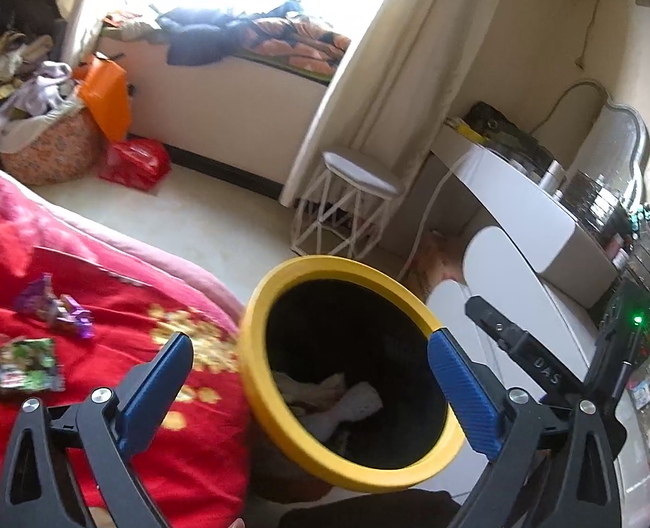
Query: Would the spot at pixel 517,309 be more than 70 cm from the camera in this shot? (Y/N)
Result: N
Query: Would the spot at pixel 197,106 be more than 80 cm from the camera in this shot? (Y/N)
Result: Y
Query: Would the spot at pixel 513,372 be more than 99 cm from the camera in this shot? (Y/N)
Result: N
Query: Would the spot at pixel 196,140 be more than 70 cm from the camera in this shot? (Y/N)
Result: Y
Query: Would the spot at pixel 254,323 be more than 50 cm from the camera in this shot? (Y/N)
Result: N
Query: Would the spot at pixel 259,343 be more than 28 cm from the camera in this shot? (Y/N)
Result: N
